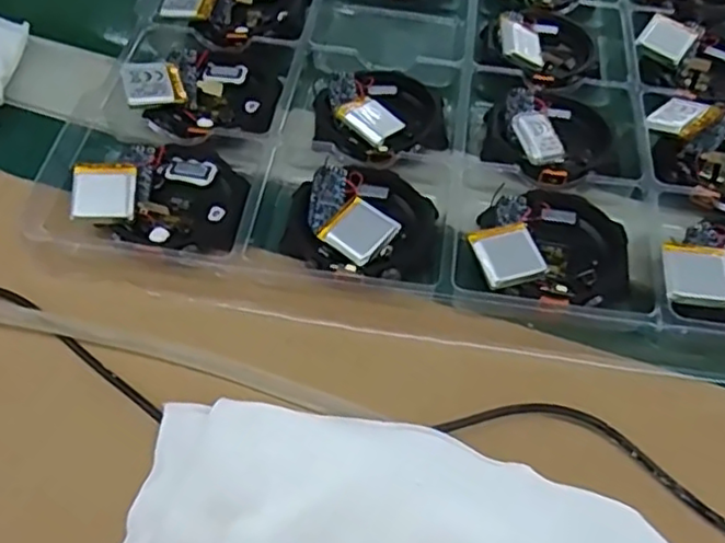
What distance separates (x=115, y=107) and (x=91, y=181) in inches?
1.86

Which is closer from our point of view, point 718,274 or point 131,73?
point 718,274

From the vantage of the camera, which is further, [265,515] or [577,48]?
[577,48]

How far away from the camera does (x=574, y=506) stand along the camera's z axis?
0.199 meters

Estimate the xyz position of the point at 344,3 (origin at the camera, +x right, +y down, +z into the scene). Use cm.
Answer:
(-0.9, -13.4, 35.2)

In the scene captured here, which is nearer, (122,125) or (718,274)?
(718,274)

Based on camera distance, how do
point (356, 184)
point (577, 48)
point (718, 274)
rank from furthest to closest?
1. point (577, 48)
2. point (356, 184)
3. point (718, 274)

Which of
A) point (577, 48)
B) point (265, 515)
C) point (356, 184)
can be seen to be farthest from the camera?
point (577, 48)

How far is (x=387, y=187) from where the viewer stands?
26.7cm

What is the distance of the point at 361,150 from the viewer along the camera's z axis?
27.8 centimetres

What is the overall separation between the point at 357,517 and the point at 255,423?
0.041 m

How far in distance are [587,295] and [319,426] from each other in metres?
0.101

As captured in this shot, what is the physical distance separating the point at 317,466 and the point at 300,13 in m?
0.209

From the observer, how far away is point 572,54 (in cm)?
33.4

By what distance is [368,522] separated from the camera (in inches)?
7.80

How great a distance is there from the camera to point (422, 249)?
0.253 metres

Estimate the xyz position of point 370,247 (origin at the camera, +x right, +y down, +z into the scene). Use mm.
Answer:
(3, -8, 240)

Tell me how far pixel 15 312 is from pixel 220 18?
16.6cm

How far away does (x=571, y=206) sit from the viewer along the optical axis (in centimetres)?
26.3

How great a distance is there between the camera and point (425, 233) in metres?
0.257

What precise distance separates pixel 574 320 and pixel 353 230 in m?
0.080

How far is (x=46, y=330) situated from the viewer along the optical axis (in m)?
0.234

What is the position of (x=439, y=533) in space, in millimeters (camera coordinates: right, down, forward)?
(22, 73, 197)
